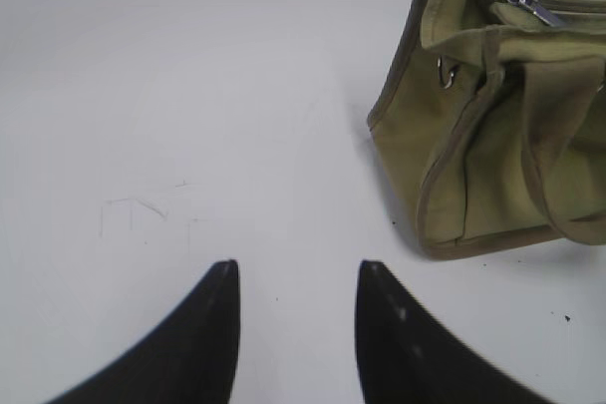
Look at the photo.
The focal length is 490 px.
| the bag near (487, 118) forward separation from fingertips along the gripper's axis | 20.3 cm. |
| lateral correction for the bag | Right. |
